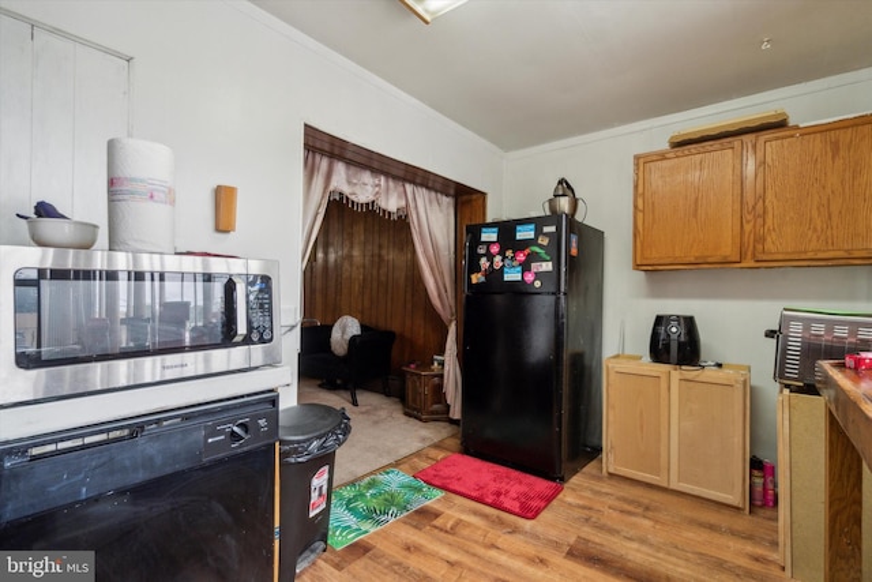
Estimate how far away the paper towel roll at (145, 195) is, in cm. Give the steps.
Endpoints: (138, 139), (140, 252)
Physical span ≈ 29.8 cm
Apparent span = √((140 - 138)² + (252 - 139)²) = 113 px
Focal length ≈ 400 px
Distance from the camera = focal length · physical span / apparent span = 400 · 29.8 / 113 = 105.5 cm
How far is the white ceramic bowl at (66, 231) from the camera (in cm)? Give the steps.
Endpoints: (27, 230), (98, 234)
Physical span ≈ 16.9 cm
Apparent span = √((98 - 27)² + (234 - 230)²) = 71 px
Distance from the camera = focal length · physical span / apparent span = 400 · 16.9 / 71 = 95.2 cm
